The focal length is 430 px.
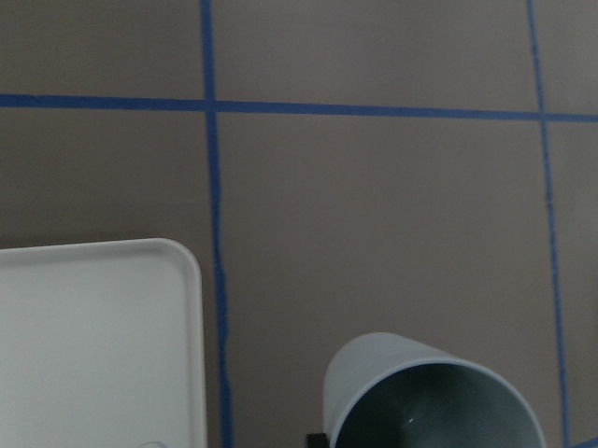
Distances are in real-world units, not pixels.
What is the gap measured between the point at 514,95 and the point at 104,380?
0.504 metres

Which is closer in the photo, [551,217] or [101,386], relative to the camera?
[101,386]

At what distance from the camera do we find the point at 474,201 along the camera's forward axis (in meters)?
0.465

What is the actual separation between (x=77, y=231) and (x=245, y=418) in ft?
0.666

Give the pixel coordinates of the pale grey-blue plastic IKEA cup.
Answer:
[431, 398]

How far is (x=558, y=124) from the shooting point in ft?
1.697

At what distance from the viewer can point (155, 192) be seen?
13.89 inches

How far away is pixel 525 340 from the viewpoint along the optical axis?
477 mm

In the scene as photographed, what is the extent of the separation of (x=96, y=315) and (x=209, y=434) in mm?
132

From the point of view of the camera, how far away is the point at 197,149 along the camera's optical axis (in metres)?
0.367

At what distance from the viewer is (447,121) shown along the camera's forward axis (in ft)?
1.509

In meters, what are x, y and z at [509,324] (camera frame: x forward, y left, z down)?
(0.471, -0.228, 0.106)

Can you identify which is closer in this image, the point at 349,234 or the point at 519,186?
the point at 349,234

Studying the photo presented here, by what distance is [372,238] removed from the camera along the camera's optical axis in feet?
1.376

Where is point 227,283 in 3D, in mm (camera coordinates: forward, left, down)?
(368, 61, 48)

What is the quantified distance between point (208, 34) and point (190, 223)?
0.546 feet

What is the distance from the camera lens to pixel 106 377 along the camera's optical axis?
330mm

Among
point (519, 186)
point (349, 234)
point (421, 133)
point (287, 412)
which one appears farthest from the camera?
point (519, 186)
